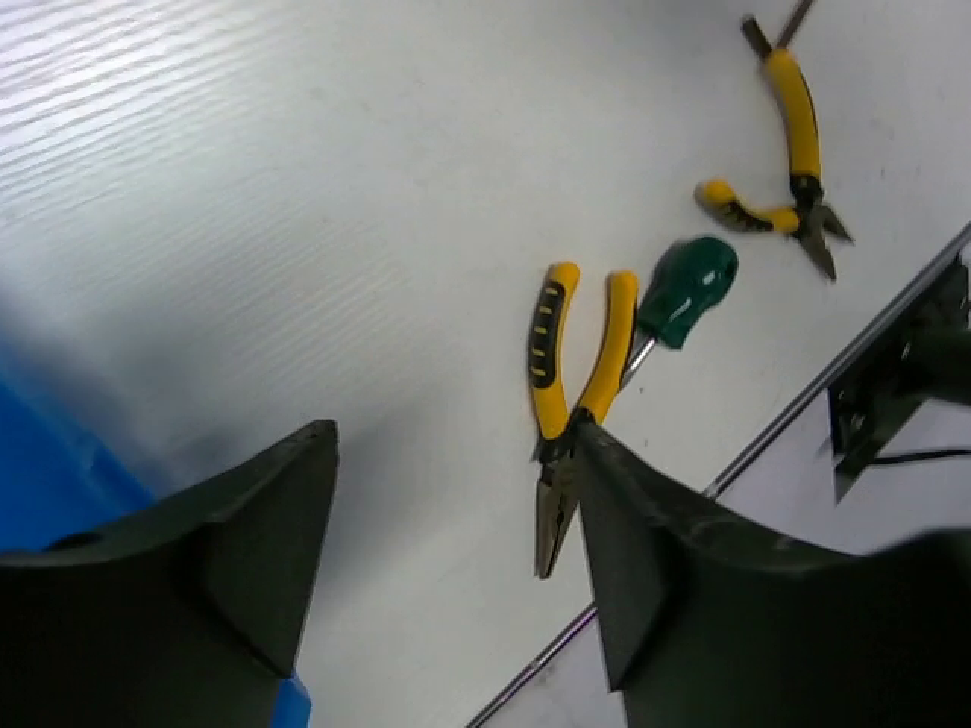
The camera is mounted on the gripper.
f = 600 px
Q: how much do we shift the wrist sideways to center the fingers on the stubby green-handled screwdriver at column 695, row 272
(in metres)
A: 0.115 metres right
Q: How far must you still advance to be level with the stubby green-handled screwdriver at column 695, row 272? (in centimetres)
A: Roughly 14.6 centimetres
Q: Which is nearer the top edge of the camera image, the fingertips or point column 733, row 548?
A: The fingertips
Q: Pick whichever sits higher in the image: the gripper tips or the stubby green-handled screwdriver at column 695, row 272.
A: The stubby green-handled screwdriver at column 695, row 272
